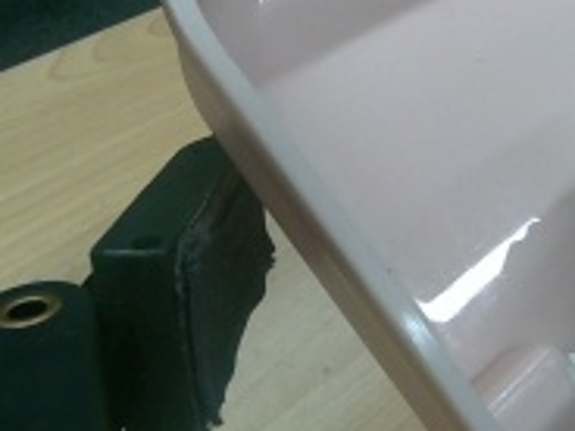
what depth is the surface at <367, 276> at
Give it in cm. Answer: 7.4 cm.
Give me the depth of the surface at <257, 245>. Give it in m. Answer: 0.100 m.
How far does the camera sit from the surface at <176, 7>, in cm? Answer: 8.3 cm.
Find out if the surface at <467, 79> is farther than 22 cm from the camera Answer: No.
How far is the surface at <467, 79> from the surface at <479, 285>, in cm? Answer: 4.3 cm.
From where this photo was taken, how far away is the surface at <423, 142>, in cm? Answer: 12.2 cm.
